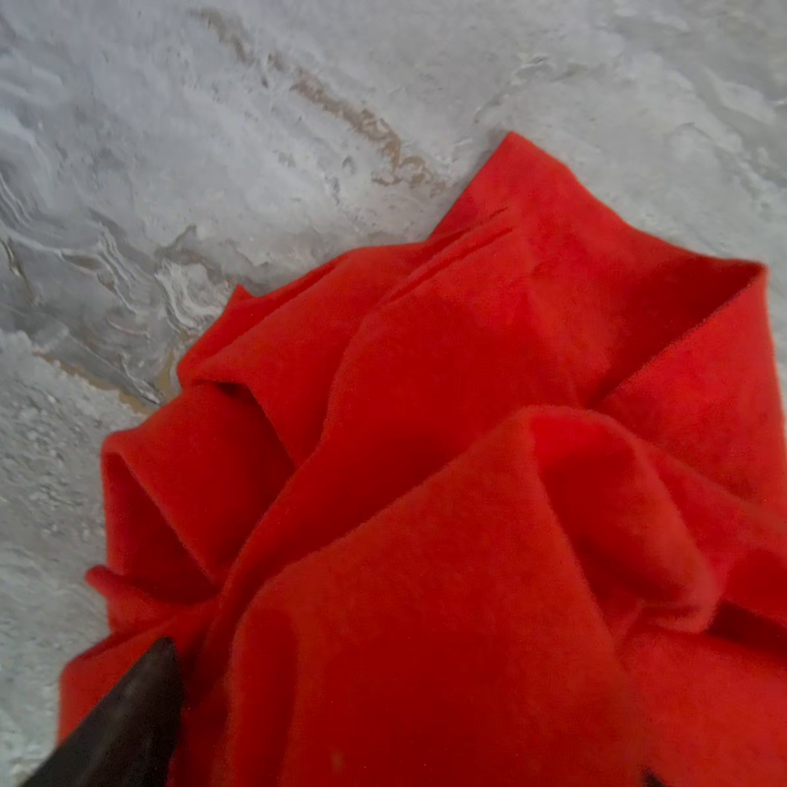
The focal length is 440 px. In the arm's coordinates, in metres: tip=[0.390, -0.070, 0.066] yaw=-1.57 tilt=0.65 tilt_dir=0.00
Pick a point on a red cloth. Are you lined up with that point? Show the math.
Red cloth: at (494, 635)
Where the gripper would land, going straight down: (332, 599)
Gap right in the image ~ 0.023 m
Gap up in the image ~ 0.014 m (as if seen from straight overhead; perspective puts the point's pixel below the landing spot)
Image right, in the arm's axes = (cos(yaw), sin(yaw)) = (cos(-1.57), sin(-1.57)) = (0.001, -1.000)
Image up, in the arm's axes = (-sin(yaw), cos(yaw)) = (1.000, 0.001)
Move = gap right * image right + gap up * image up = 0.023 * (0.001, -1.000) + 0.014 * (1.000, 0.001) = (0.014, -0.023) m
New position = tip + move = (0.390, -0.070) + (0.014, -0.023) = (0.404, -0.093) m
Distance to move = sqrt(0.014**2 + (-0.023)**2) = 0.027 m
Lined up (within 0.02 m)? 0.027 >= 0.02, so no
